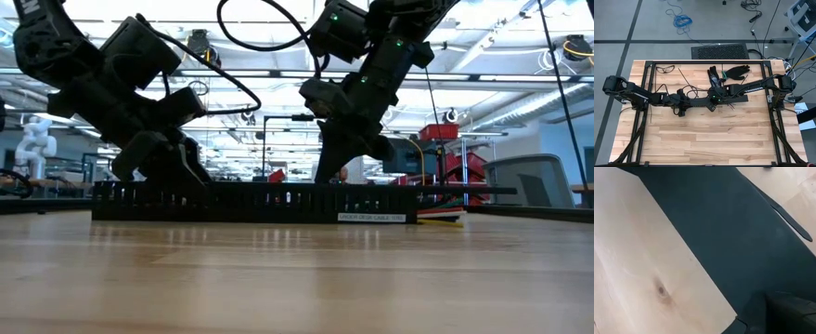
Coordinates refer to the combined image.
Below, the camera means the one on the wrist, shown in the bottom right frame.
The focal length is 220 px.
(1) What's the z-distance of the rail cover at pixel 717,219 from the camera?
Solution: The camera is 13.4cm from the rail cover at pixel 717,219.
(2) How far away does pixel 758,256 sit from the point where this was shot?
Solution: 12.2cm or so.
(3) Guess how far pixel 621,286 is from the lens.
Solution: I'd say 20.7cm.
